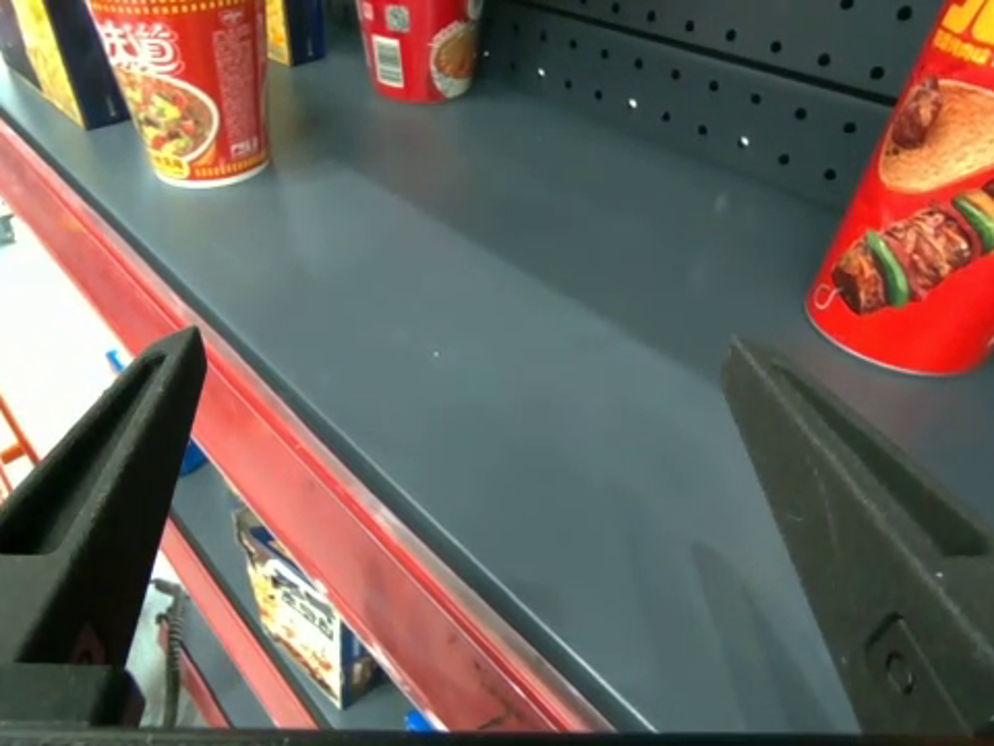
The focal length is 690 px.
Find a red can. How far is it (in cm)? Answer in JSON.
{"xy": [949, 208], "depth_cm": 23.3}
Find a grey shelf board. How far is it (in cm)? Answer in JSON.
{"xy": [444, 374], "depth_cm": 27.4}
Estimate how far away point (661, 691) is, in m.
0.18
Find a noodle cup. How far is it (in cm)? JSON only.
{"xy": [185, 83], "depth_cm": 33.8}
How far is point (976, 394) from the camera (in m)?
0.27
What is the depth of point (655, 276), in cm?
32.2
